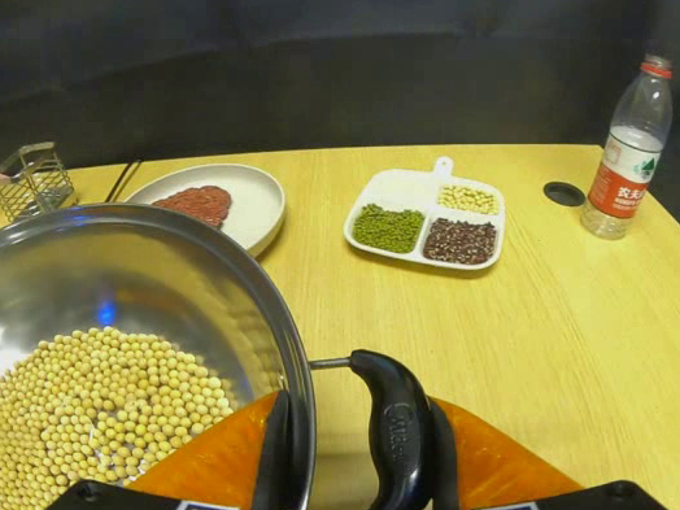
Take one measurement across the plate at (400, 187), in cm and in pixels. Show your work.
Real size: about 16.6 cm
Edge pixels: (358, 196), (505, 224)
Size in pixels = sqrt((505 - 358)^2 + (224 - 196)^2) = 150 px
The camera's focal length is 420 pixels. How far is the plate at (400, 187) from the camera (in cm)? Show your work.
Distance from the camera = focal length * real size / size in pixels = 420 * 16.6 / 150 = 46.5 cm
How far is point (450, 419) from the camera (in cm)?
11.7
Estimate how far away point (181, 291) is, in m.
0.22
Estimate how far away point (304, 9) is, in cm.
48.4
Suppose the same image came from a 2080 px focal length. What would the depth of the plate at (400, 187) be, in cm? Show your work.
Distance from the camera = focal length * real size / size in pixels = 2080 * 16.6 / 150 = 230.2 cm
